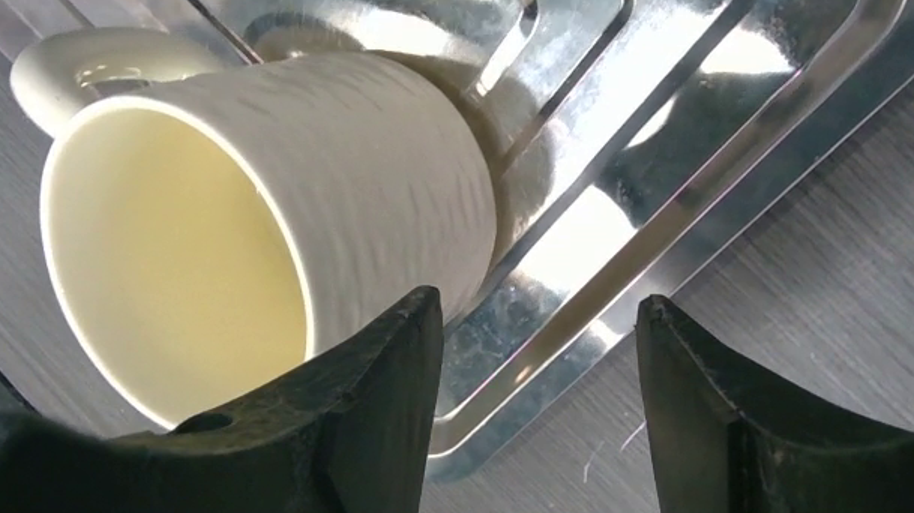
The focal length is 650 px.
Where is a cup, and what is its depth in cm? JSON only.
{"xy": [294, 198], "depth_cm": 14.0}
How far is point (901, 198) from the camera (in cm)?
17.4
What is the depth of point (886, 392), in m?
0.189
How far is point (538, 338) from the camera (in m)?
0.224
